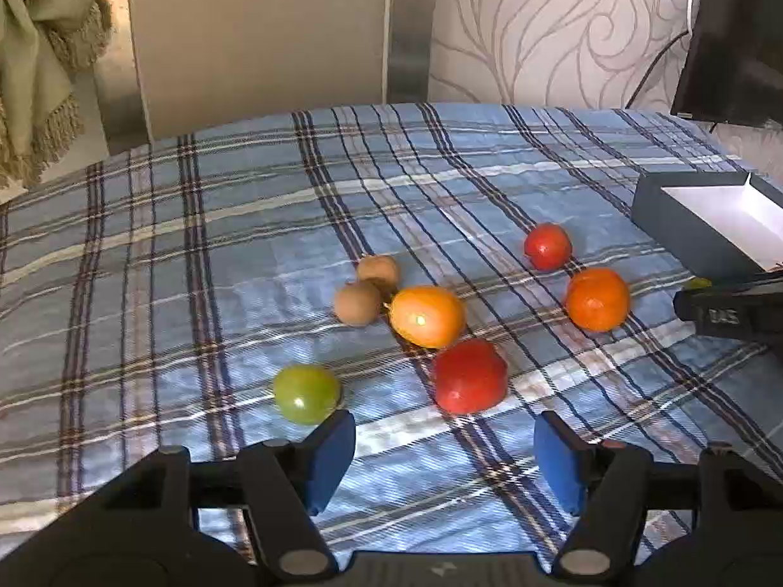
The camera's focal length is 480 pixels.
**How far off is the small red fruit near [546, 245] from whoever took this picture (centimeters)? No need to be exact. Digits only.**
30

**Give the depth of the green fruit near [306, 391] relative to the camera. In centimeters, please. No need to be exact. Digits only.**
20

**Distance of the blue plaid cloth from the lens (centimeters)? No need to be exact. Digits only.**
28

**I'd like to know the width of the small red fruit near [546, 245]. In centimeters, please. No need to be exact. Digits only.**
3

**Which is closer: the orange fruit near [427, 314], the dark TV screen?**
orange fruit

